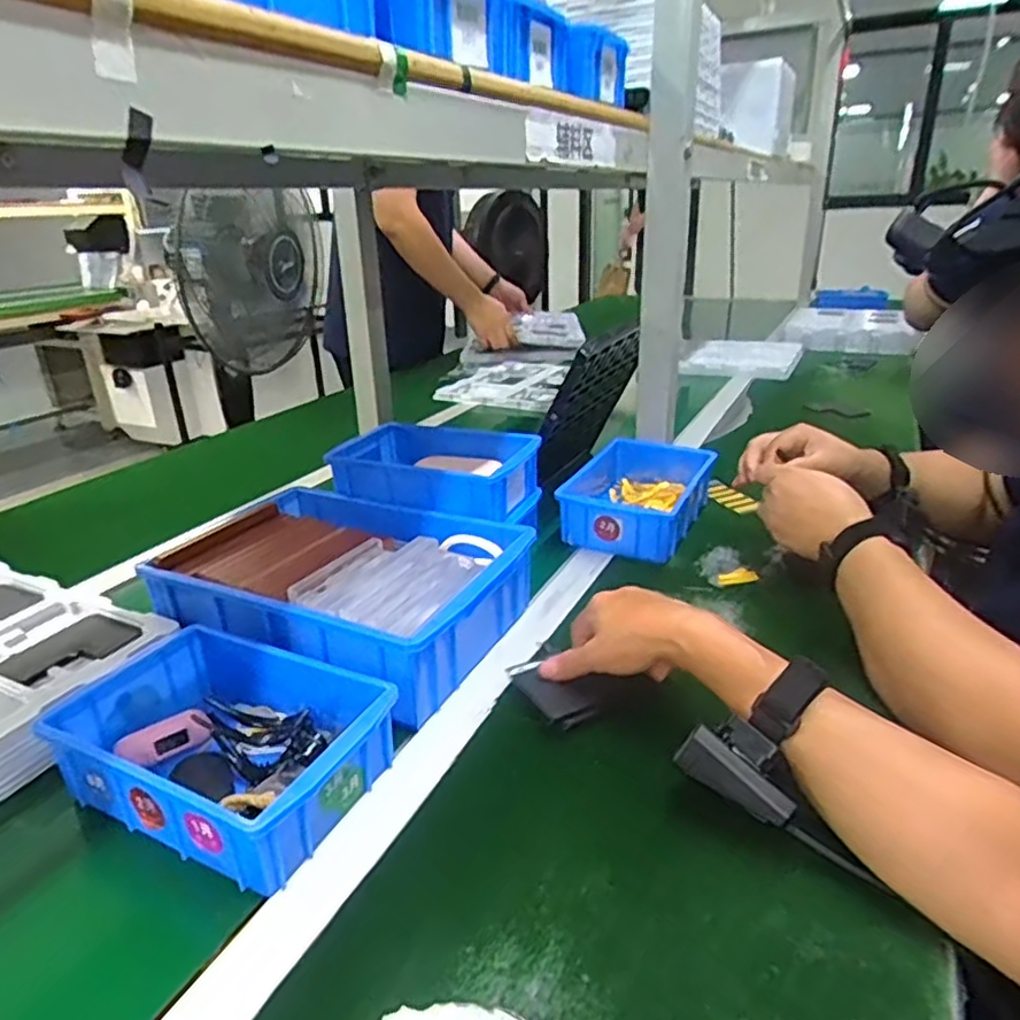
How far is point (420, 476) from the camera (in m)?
0.73
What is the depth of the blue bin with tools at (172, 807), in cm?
47.3
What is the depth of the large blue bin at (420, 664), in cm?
64.5
